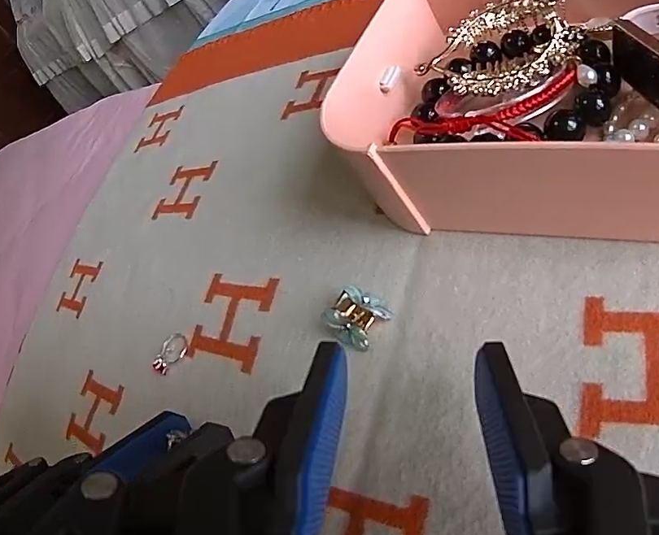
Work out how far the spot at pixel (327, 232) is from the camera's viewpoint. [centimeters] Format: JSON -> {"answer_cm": 21.8}
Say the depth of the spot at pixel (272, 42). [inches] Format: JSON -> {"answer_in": 14.2}
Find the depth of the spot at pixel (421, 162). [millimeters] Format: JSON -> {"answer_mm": 150}
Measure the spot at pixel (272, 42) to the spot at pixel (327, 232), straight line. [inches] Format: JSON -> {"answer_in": 8.7}
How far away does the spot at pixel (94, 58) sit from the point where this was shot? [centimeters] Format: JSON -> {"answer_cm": 155.2}
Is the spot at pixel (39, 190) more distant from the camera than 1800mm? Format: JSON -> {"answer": false}
